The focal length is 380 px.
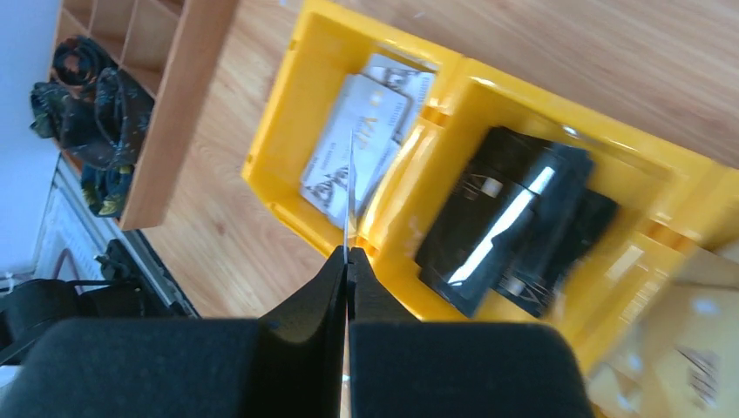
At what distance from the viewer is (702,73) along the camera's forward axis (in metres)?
0.207

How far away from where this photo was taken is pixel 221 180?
41.9 centimetres

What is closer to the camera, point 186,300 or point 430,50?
point 430,50

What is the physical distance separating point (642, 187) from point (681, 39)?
0.086 meters

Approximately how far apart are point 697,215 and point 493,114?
0.122 m

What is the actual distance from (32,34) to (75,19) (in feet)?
0.266

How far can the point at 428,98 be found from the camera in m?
0.207

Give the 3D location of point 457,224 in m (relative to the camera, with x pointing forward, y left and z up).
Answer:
(0.265, -0.065, -0.012)

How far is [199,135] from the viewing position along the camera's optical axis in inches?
17.07

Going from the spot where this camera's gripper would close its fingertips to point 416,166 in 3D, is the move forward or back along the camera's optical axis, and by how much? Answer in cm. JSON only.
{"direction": "forward", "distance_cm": 6.4}

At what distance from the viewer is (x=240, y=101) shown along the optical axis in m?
0.396

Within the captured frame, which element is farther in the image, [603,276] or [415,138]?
[415,138]

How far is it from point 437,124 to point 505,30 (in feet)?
0.356

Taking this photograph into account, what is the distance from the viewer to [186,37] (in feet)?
1.208

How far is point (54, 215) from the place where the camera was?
0.646 meters

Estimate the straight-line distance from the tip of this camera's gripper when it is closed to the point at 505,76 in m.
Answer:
0.119

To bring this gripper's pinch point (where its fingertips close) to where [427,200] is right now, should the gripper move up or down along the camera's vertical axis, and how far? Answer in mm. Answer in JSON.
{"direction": "up", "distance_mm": 23}

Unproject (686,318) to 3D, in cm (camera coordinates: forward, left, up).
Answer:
(20.5, -17.7, -6.2)

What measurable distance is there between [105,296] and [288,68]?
40.2 centimetres

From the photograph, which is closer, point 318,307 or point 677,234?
point 318,307

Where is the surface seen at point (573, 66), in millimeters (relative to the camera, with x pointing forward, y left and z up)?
(238, -133, 90)

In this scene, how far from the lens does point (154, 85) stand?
41.3 centimetres

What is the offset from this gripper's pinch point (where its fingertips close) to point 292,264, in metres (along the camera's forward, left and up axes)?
(0.224, 0.067, -0.038)

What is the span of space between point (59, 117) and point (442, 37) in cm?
49.9

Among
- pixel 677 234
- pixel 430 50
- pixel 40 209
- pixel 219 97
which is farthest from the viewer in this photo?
pixel 40 209

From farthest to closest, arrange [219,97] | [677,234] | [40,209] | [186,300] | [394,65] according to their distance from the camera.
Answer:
[40,209] → [186,300] → [219,97] → [394,65] → [677,234]

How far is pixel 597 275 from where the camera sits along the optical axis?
18.2 centimetres
